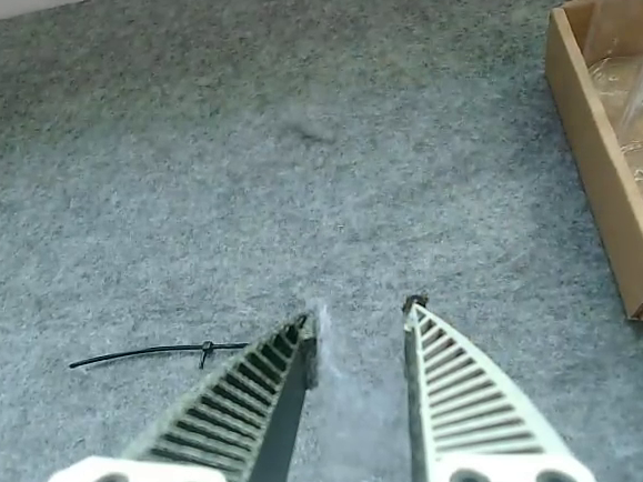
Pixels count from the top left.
Prompt: For pixel (156, 311) and pixel (323, 104), which is farther from the camera?
A) pixel (323, 104)
B) pixel (156, 311)
Response: A

Prompt: Camera-to-pixel (194, 202) range?
A) 0.54 meters
B) 0.30 meters
Response: B

Prompt: Verify: pixel (41, 395) has smaller depth from the camera than pixel (36, 267).
A) No
B) Yes
Response: B

Prompt: Estimate depth: pixel (488, 154).
A) 0.85 meters
B) 0.47 meters
C) 0.26 meters
Response: C

